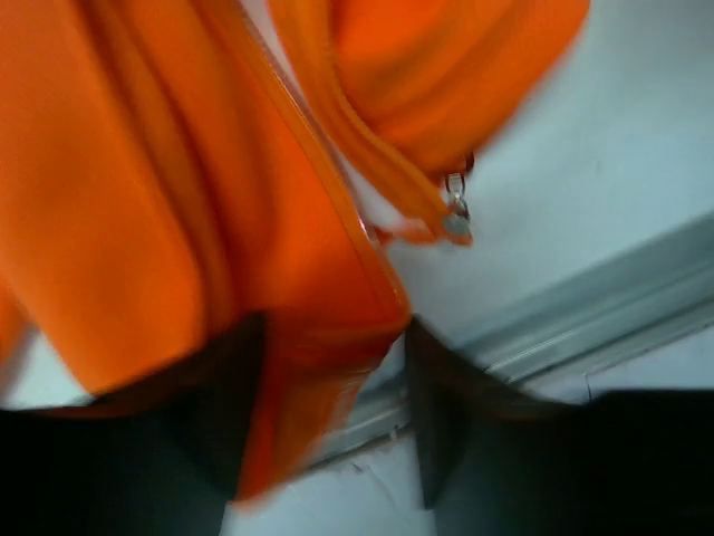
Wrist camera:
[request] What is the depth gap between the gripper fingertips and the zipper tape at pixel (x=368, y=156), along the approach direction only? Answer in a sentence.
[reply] The approach depth from the fingertips to the zipper tape at pixel (x=368, y=156) is about 3.4 cm.
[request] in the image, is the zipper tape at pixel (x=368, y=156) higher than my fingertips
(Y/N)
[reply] Y.
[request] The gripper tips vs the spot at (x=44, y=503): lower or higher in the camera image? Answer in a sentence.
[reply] In the camera image, the gripper tips appear higher than the spot at (x=44, y=503).
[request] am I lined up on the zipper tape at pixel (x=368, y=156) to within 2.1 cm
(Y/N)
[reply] N
